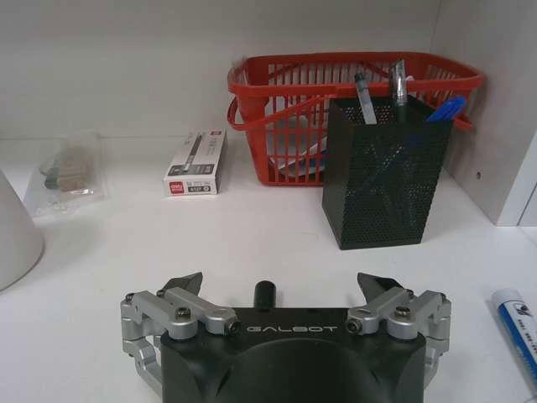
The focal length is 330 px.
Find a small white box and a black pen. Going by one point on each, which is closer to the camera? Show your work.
Small white box: at (195, 162), depth ≈ 38.6 cm
Black pen: at (266, 292), depth ≈ 22.7 cm
Compare the depths: 22.7 < 38.6
Answer: black pen
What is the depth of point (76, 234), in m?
0.32
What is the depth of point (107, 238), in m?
0.31
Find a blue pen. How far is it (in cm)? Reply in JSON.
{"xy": [445, 110], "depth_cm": 22.2}
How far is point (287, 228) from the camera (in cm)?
30.9
